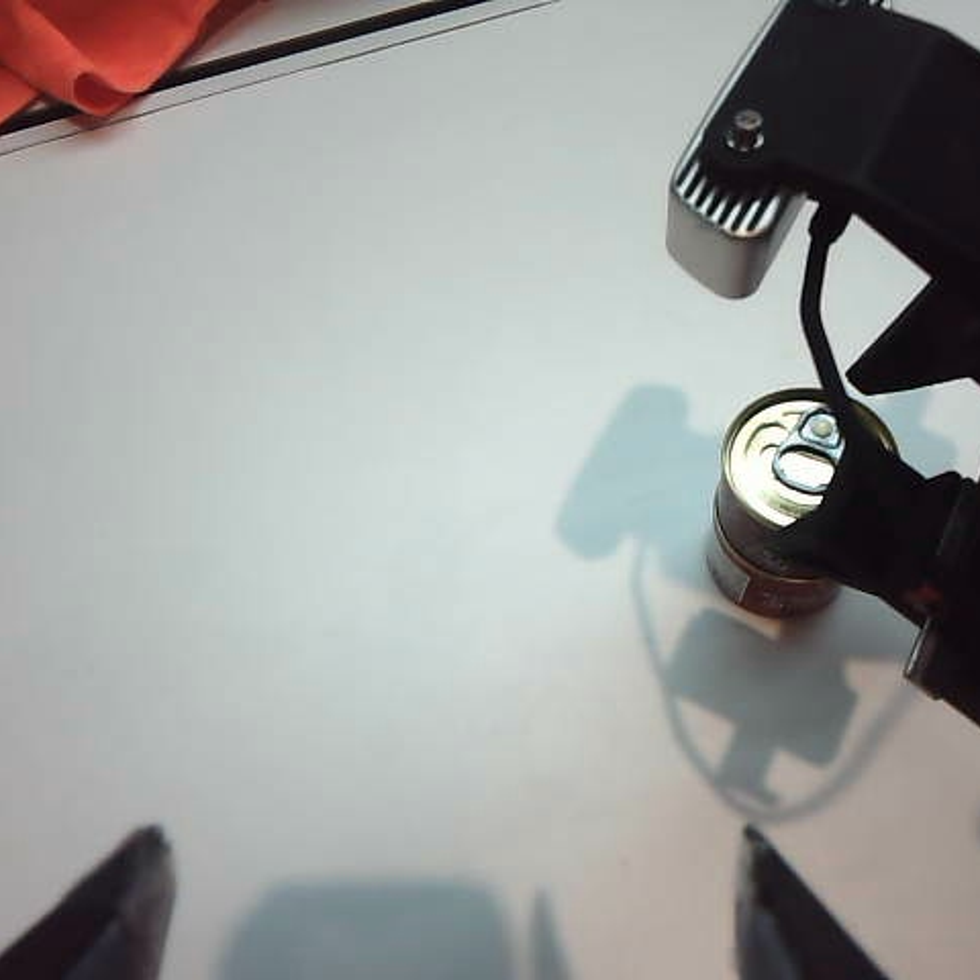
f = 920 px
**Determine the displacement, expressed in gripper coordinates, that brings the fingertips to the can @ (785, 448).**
Right by 86 mm, down by 51 mm and forward by 201 mm.

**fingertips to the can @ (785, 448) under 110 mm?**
No.

